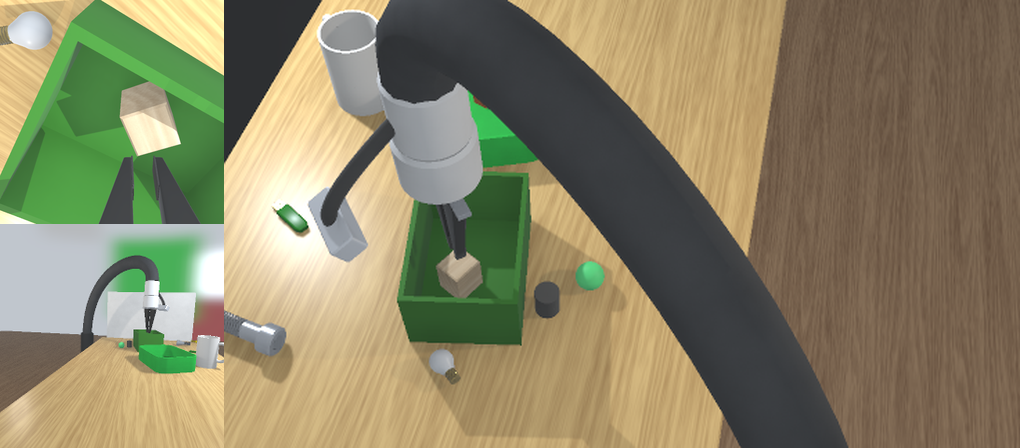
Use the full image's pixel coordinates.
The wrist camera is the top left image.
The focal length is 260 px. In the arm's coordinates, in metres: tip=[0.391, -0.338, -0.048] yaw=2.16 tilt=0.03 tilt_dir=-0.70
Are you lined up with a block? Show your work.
Block: pixel (148, 118)
Going straight down, the gripper lands at: (141, 131)
Error right in the picture ≈ 0.004 m
Error up in the picture ≈ 0.009 m
Picture right, in the arm's axes = (cos(yaw), sin(yaw)) = (cos(2.16), sin(2.16)) = (-0.556, 0.831)
Picture up, in the arm's axes = (-sin(yaw), cos(yaw)) = (-0.831, -0.556)
Move = error right · picture right + error up · picture up = 0.004 · (-0.556, 0.831) + 0.009 · (-0.831, -0.556) = (-0.010, -0.002) m
Goal = tip + move = (0.391, -0.338) + (-0.010, -0.002) = (0.381, -0.340) m
Distance to move = √((-0.010)² + (-0.002)²) = 0.010 m
Lined up (within 0.02 m)? 0.010 < 0.02, so yes
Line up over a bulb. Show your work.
Bulb: pixel (24, 31)
Going straight down, the gripper lands at: (141, 131)
Error right in the picture ≈ -0.073 m
Error up in the picture ≈ 0.057 m
Picture right, in the arm's axes = (cos(yaw), sin(yaw)) = (cos(2.16), sin(2.16)) = (-0.556, 0.831)
Picture up, in the arm's axes = (-sin(yaw), cos(yaw)) = (-0.831, -0.556)
Move = error right · picture right + error up · picture up = -0.073 · (-0.556, 0.831) + 0.057 · (-0.831, -0.556) = (-0.007, -0.092) m
Goal = tip + move = (0.391, -0.338) + (-0.007, -0.092) = (0.384, -0.430) m
Distance to move = √((-0.007)² + (-0.092)²) = 0.092 m
Lined up to begin with (within 0.02 m)? 0.092 ≥ 0.02, so no
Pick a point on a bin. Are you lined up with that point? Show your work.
Bin: pixel (100, 141)
Going straight down, the gripper lands at: (141, 131)
Error right in the picture ≈ -0.033 m
Error up in the picture ≈ -0.039 m
Picture right, in the arm's axes = (cos(yaw), sin(yaw)) = (cos(2.16), sin(2.16)) = (-0.556, 0.831)
Picture up, in the arm's axes = (-sin(yaw), cos(yaw)) = (-0.831, -0.556)
Move = error right · picture right + error up · picture up = -0.033 · (-0.556, 0.831) + (-0.039) · (-0.831, -0.556) = (0.051, -0.006) m
Goal = tip + move = (0.391, -0.338) + (0.051, -0.006) = (0.442, -0.344) m
Distance to move = √(0.051² + (-0.006)²) = 0.051 m
Lined up (within 0.02 m)? 0.051 ≥ 0.02, so no
